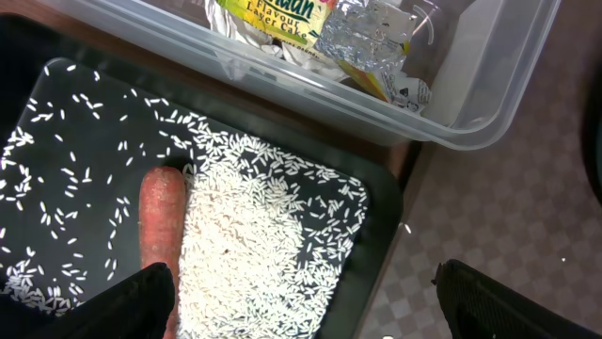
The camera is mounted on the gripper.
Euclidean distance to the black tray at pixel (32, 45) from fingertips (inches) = 10
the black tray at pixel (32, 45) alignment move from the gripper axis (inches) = 7 left; 2 up
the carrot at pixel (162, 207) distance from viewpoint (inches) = 7
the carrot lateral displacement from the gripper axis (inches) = 3 left
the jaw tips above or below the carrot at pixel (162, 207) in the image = below
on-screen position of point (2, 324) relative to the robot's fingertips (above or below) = below
